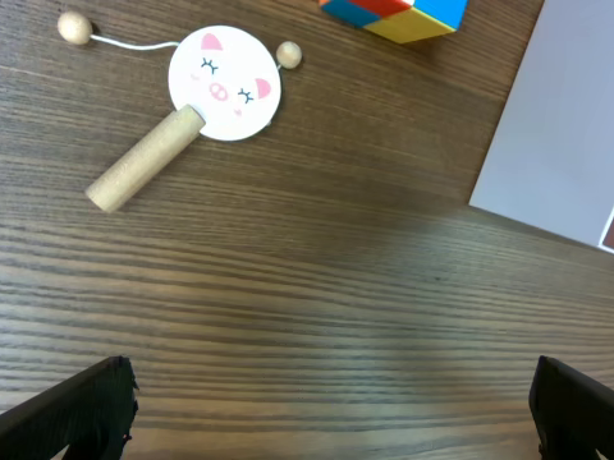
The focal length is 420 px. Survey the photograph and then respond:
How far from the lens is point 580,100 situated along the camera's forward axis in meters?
0.20

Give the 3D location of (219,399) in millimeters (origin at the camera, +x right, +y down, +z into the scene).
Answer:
(-51, 99, 246)

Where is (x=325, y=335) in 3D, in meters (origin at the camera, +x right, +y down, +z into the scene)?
(0.012, 0.065, 0.257)

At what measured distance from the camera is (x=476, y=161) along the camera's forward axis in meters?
0.26

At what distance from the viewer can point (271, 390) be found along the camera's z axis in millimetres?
256

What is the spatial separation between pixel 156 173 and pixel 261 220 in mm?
58

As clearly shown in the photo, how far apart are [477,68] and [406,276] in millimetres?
134

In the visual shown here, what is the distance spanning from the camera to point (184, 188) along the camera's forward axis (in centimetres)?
20.8

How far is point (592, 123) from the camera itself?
189mm

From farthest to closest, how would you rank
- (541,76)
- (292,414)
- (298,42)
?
(292,414) > (541,76) > (298,42)

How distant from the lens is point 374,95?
22.5 cm

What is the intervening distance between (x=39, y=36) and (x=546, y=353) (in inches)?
15.40

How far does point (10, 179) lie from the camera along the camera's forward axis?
0.607 feet

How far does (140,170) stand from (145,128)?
23 millimetres

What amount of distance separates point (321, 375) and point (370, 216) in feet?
0.35

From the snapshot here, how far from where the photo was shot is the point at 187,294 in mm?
223

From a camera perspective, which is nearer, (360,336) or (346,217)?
(346,217)

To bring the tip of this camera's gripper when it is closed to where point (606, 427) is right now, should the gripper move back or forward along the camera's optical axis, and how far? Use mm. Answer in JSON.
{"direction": "back", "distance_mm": 29}

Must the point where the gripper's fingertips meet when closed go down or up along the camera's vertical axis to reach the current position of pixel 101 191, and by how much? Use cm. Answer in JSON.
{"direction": "up", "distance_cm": 5.1}

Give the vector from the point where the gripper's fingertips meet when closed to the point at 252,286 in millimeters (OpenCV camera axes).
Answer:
(-35, -2, 138)

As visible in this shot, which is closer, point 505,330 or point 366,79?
point 366,79

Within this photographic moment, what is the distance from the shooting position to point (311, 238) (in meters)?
0.24

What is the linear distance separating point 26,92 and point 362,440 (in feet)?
0.93

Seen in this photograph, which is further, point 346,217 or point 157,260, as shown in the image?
point 346,217

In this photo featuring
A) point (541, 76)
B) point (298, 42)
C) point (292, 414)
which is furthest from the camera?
point (292, 414)

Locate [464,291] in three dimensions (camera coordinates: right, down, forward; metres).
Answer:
(0.111, 0.044, 0.285)

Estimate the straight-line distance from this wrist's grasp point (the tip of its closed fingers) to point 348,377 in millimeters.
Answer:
189
